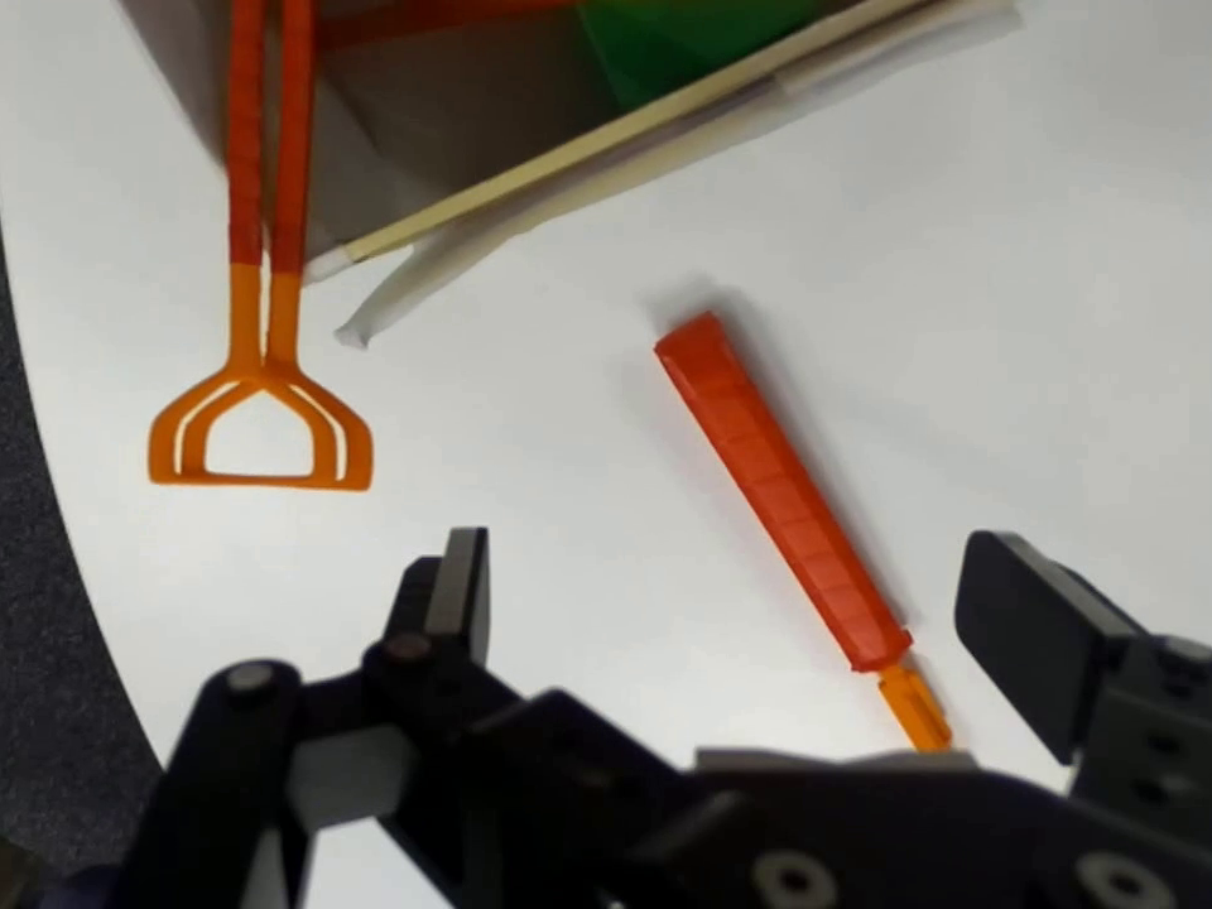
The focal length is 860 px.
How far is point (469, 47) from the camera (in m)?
0.245
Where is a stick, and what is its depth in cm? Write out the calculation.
Location: (790, 504)
Edges: (782, 555), (839, 521)
Size in pixels = √((839 − 782)² + (555 − 521)²) = 66 px
Actual size ≈ 2.1 cm
Distance = focal length × actual size / size in pixels = 860 × 2.1 / 66 = 27.4 cm
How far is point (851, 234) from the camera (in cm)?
25.4
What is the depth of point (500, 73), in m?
0.248
